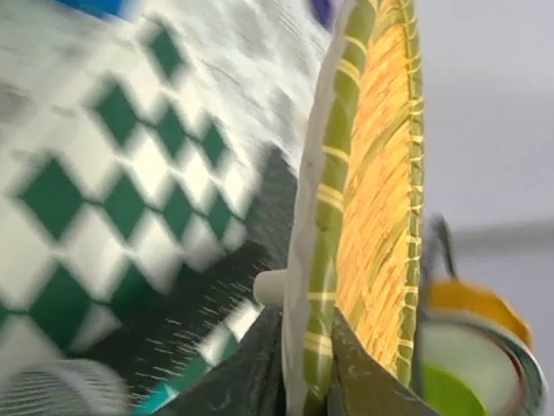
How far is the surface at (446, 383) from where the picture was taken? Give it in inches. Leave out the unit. 22.2
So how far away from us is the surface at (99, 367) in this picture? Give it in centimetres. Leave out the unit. 24.7
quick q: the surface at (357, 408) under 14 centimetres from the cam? yes
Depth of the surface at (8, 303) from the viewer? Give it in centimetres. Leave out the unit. 25.7
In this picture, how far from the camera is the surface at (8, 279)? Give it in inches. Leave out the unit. 10.2
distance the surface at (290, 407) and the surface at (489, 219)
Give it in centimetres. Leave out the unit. 102.1
